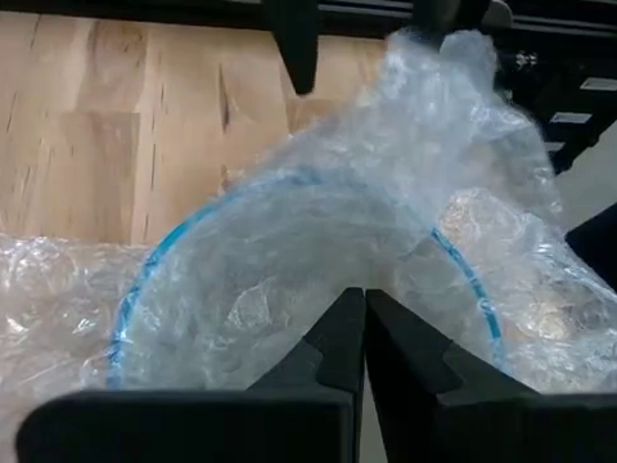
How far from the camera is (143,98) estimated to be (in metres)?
0.260

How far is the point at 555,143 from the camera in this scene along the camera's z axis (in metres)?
0.472

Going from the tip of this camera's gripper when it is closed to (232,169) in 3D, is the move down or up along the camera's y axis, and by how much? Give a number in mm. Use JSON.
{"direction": "up", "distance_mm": 56}

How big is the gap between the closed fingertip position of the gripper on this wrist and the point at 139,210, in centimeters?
15.4

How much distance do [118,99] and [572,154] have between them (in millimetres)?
491

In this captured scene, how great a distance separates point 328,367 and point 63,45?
297 millimetres

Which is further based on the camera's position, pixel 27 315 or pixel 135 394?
pixel 27 315

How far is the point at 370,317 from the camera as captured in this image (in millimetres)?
89

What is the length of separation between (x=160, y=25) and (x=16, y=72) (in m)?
0.097

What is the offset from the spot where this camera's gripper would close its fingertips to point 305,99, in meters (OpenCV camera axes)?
(-0.018, -0.110, 0.176)

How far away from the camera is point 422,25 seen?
155 millimetres

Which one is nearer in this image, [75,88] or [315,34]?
[315,34]

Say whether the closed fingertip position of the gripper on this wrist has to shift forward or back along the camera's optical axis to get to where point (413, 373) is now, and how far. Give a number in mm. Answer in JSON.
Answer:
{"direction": "back", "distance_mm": 44}

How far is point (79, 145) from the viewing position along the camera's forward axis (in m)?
0.234

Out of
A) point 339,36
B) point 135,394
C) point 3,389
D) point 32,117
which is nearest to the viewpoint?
point 135,394

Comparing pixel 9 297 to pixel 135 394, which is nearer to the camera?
pixel 135 394

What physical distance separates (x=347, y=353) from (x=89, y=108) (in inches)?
9.56

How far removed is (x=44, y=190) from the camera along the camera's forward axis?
0.216 metres

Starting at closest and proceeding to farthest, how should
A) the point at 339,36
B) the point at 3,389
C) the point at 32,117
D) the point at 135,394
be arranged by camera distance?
the point at 135,394 < the point at 3,389 < the point at 32,117 < the point at 339,36

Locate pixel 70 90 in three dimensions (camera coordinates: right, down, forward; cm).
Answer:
(-14.1, -8.4, 25.4)

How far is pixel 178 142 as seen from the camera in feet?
0.809

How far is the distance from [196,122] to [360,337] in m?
0.214

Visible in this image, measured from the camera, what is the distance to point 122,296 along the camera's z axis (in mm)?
193

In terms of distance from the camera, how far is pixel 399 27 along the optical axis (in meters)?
0.337

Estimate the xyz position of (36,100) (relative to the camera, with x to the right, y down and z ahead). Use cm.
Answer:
(-15.6, -7.5, 24.6)

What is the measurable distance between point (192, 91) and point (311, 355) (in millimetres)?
241

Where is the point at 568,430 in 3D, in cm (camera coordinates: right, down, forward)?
(2.2, 1.7, 3.4)
